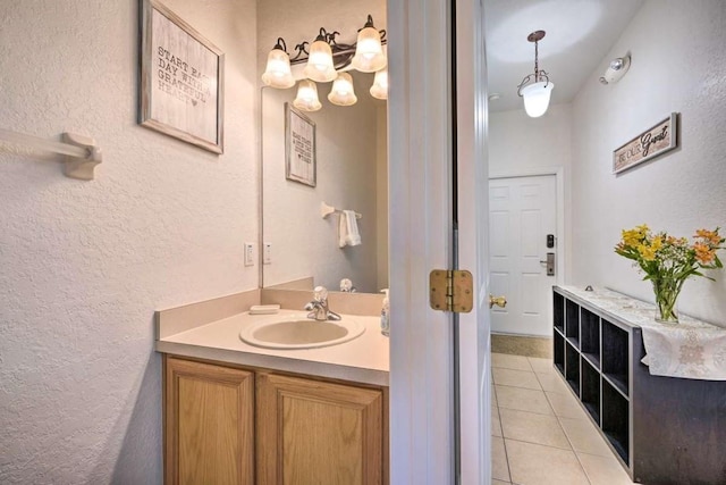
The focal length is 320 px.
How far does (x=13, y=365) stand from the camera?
77cm

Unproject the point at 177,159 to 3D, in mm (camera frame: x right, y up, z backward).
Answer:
(-696, 311, -1217)

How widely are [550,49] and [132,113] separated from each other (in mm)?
2815

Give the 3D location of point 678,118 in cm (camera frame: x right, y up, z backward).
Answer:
(173, 68, -177)

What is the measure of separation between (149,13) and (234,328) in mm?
1145

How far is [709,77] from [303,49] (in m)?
1.96

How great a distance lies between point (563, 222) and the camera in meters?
3.40

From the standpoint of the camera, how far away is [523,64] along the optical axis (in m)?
2.68

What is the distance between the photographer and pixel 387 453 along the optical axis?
847mm

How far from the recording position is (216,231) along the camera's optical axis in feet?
4.61

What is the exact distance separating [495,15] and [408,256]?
86.8 inches

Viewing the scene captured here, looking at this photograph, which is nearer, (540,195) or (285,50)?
(285,50)

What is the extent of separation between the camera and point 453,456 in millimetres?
716

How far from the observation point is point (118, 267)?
39.7 inches

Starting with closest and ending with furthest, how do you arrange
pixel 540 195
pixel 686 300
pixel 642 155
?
pixel 686 300 < pixel 642 155 < pixel 540 195

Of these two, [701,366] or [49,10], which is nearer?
[49,10]

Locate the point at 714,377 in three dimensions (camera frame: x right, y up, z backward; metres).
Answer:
(1.48, -0.57, -1.37)

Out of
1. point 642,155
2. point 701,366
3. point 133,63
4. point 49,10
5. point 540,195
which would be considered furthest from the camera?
point 540,195

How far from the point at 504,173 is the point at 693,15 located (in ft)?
6.60

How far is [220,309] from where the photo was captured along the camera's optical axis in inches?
55.4

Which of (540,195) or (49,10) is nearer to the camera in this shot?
(49,10)

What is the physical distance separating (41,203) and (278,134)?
105 cm

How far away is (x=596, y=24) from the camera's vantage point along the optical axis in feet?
7.23
